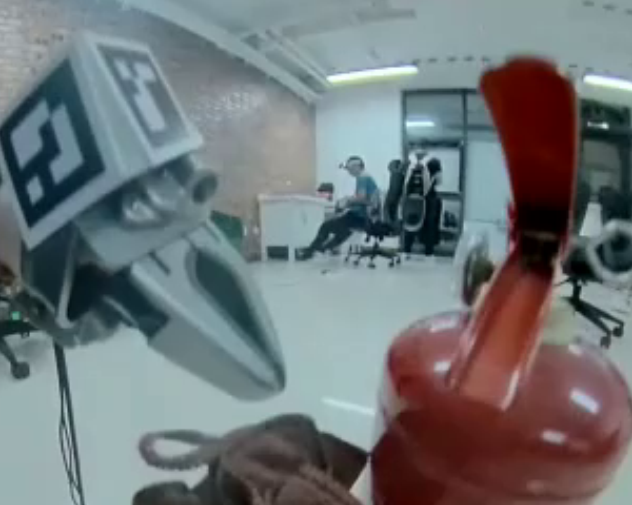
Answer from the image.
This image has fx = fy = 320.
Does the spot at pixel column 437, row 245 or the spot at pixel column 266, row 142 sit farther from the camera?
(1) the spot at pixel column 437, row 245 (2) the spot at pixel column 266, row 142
(1) the spot at pixel column 437, row 245

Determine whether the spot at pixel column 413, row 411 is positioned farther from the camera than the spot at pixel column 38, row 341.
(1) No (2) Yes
(1) No

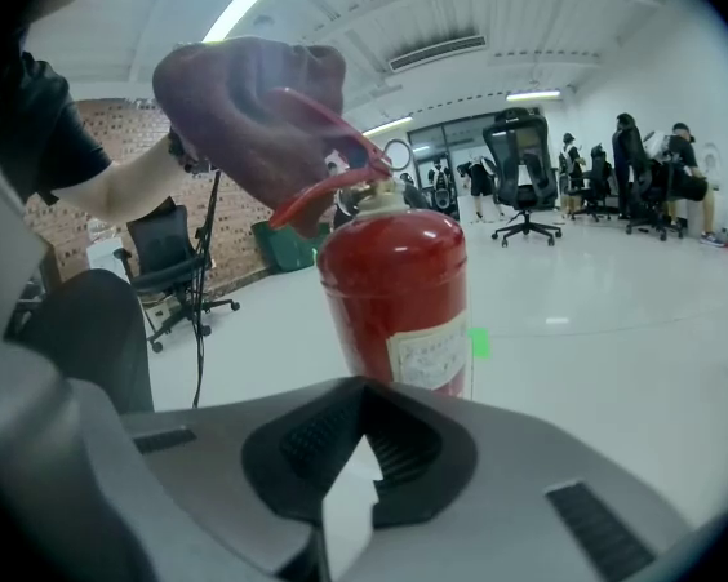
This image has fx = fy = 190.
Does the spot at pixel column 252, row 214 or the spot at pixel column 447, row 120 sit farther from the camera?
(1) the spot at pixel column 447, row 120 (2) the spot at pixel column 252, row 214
(1) the spot at pixel column 447, row 120

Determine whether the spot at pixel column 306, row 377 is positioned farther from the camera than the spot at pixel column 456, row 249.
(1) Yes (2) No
(1) Yes

